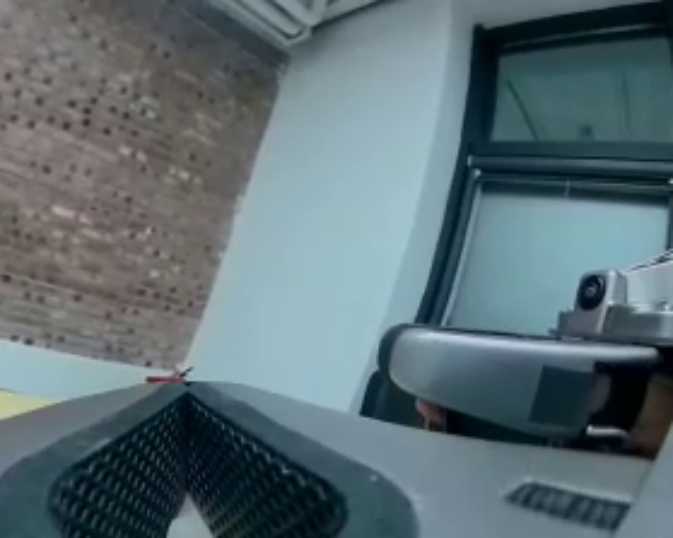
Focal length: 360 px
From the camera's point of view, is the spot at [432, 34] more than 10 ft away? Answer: no
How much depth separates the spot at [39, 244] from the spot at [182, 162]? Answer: 1.5 ft
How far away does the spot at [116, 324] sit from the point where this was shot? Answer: 5.4 ft
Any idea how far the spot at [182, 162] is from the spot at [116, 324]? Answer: 3.1 ft
